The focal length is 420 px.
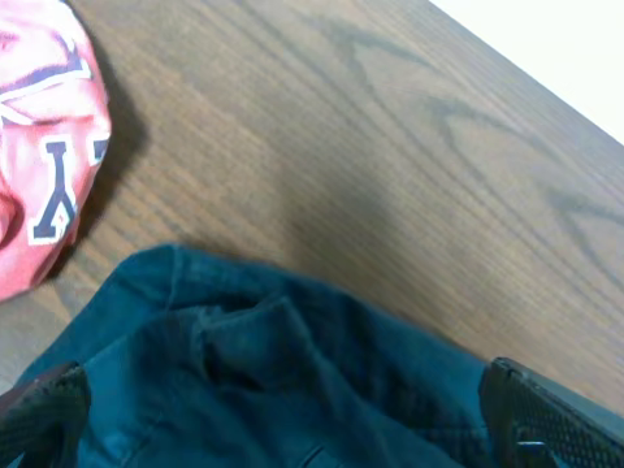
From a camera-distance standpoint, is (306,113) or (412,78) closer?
(306,113)

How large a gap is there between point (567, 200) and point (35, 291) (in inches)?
13.42

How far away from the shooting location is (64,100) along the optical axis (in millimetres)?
174

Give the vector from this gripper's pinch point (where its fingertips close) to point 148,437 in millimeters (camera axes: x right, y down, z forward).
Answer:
(-58, 47, 67)

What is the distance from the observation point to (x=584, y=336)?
0.276 metres

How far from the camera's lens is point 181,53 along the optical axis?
0.830ft

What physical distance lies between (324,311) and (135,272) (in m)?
0.095

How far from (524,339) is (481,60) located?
218 millimetres

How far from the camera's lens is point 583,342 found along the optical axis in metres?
0.274

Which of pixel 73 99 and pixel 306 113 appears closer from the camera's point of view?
pixel 73 99

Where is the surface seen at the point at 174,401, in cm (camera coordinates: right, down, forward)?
(-5.7, 7.0, 17.2)

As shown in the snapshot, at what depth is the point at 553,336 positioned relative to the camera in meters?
0.268

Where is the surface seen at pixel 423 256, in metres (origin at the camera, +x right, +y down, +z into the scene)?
(0.066, 0.014, 0.258)

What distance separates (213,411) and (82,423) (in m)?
0.095

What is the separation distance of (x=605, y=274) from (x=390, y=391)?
0.189 m

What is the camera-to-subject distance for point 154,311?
0.629 ft

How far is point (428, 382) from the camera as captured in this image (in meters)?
0.223

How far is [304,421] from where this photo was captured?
19.4cm

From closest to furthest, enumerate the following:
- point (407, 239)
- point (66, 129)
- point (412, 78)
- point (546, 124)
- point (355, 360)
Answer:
point (66, 129) < point (355, 360) < point (407, 239) < point (412, 78) < point (546, 124)

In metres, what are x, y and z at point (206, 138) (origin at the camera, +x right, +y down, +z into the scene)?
(-0.061, -0.054, 0.238)

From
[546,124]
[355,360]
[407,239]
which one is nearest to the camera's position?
[355,360]

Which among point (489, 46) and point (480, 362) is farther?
point (489, 46)

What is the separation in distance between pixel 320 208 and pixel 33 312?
153 millimetres

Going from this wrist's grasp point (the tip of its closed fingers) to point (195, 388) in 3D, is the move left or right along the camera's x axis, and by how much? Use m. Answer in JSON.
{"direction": "left", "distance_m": 0.044}

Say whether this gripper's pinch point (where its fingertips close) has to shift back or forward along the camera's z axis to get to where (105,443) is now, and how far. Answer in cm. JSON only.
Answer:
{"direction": "forward", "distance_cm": 5.9}

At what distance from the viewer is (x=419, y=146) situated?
28.8cm

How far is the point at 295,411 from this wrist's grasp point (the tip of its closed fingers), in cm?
11.0
